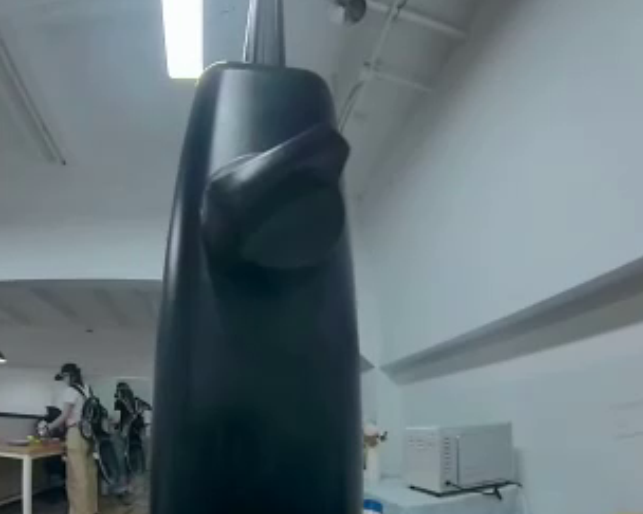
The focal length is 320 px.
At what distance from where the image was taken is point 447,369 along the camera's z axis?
187.7 cm

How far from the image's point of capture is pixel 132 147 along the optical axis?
8.891ft

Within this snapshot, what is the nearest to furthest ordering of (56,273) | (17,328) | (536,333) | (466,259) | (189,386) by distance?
(189,386), (536,333), (466,259), (56,273), (17,328)

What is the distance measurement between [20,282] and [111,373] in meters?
2.755

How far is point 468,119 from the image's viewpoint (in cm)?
185.7

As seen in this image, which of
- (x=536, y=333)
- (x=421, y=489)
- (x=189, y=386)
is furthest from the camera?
(x=536, y=333)

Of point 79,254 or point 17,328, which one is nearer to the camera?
point 79,254

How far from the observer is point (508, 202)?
1.529 meters

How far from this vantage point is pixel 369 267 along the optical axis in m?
2.965

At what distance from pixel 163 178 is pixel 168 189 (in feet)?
0.440

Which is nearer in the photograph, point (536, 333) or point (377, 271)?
point (536, 333)

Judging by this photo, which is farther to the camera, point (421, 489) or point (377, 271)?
point (377, 271)

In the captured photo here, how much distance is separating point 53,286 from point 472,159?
3.254 meters

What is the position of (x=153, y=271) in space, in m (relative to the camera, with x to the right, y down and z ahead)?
(-1.365, 0.061, 2.442)

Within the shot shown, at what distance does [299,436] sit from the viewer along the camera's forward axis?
0.069m

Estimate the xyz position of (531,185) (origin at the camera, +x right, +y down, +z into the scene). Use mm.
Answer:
(932, -365, 1400)

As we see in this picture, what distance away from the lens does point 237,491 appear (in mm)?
58

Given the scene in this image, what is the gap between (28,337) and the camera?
394.9cm

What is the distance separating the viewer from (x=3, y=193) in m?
2.373

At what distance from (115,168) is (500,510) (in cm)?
377.4

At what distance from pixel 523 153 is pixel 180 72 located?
178.5 centimetres

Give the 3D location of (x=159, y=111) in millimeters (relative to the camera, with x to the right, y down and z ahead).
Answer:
(-1237, -1256, 2455)

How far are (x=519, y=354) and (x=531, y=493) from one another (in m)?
0.638
